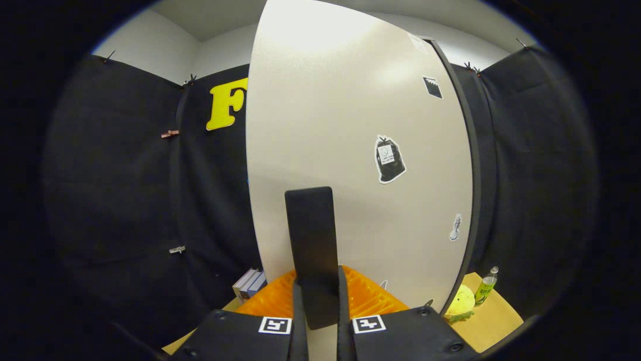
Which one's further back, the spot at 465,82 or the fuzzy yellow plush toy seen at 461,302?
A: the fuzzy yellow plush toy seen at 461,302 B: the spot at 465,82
B

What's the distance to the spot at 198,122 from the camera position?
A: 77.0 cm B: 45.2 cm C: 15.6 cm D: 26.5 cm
A

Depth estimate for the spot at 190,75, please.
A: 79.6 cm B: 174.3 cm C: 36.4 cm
A

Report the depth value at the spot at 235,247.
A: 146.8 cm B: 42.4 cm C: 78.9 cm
C

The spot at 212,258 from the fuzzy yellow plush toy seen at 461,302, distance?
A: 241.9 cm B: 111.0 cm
B

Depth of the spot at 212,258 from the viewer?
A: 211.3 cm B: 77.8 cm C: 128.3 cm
B

